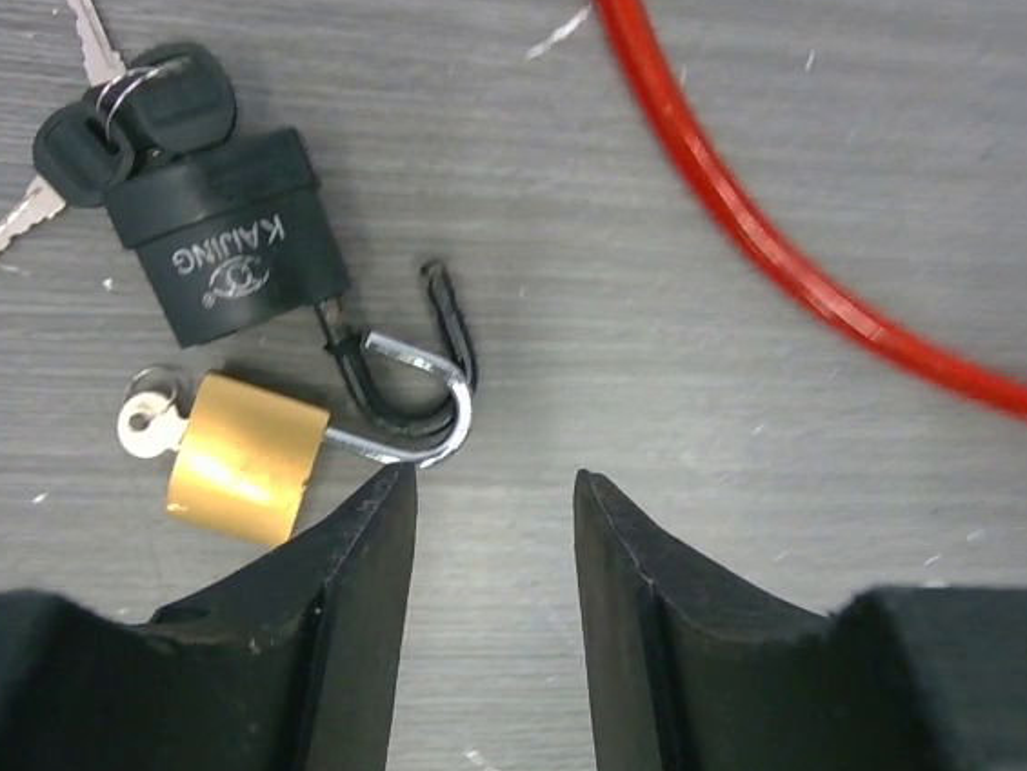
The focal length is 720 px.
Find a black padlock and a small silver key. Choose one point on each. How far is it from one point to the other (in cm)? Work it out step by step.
Black padlock: pixel (229, 233), depth ≈ 19.5 cm
Small silver key: pixel (39, 206), depth ≈ 20.9 cm
Gap across the image ≈ 6.4 cm
Depth gap = 20.9 - 19.5 = 1.4 cm
Straight-line distance = sqrt(gap across the image^2 + depth gap^2) = sqrt(6.4^2 + 1.4^2) = 6.6 cm
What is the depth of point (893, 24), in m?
0.23
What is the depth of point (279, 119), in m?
0.22
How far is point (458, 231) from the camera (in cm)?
22.8
